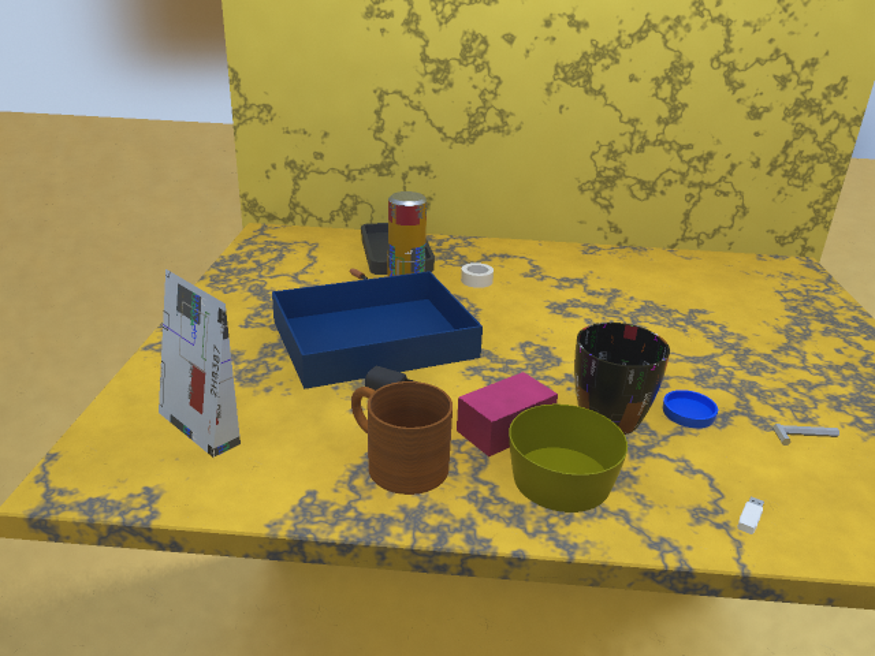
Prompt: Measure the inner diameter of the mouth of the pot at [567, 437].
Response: Around 4.1 in

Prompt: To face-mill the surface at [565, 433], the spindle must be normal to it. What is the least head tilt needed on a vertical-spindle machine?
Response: Around 79°

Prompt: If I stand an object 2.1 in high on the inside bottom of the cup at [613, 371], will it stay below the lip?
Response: Yes

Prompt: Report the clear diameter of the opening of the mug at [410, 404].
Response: Around 2.9 in

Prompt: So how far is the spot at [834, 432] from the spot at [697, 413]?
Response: Around 5.4 in

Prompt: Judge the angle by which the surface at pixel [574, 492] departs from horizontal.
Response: Around 80°

